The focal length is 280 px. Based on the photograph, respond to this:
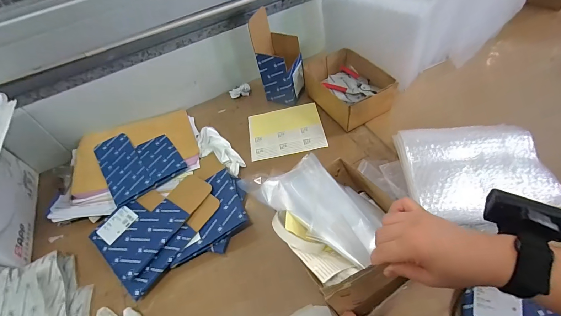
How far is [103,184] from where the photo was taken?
2.187 ft

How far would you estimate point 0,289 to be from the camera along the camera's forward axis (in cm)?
54.0

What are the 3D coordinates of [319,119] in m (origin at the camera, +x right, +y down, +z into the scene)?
(0.102, -0.101, 0.747)

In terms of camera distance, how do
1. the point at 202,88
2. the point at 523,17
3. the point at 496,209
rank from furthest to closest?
the point at 523,17 > the point at 202,88 > the point at 496,209

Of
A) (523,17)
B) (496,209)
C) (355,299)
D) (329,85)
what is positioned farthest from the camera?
(523,17)

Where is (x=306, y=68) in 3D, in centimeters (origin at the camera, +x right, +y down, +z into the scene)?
(7.0, -24.0, 75.7)

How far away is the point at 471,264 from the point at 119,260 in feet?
1.866

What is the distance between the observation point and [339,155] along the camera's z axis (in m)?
0.670

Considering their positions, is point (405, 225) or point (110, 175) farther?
point (110, 175)

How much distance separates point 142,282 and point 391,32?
0.768 m

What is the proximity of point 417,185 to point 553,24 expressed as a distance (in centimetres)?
91.4

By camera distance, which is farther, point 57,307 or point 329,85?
point 329,85

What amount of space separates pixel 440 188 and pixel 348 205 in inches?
9.33

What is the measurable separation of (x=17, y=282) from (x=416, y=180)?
2.585ft

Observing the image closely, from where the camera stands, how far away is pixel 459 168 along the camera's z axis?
0.545 metres

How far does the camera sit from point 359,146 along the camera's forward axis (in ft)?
2.211

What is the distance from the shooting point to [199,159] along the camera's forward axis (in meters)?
0.704

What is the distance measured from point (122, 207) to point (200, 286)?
0.256 meters

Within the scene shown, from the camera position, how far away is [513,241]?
10.41 inches

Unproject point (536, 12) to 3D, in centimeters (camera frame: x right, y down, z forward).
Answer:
(89.7, -51.0, 99.1)

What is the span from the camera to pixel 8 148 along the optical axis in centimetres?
69.3

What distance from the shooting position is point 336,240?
383mm

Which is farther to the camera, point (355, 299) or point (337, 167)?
point (337, 167)
